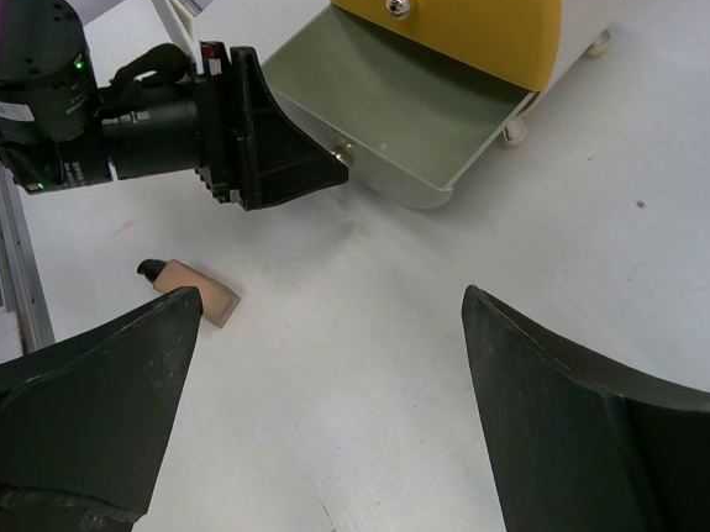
TCP to the silver knob located at <398, 1> along tool axis	26.7 cm
left or right the tan bottle	left
L/R of the silver knob located at <398, 1> w.r.t. gripper	right
the tan bottle distance along gripper axis	16.2 cm
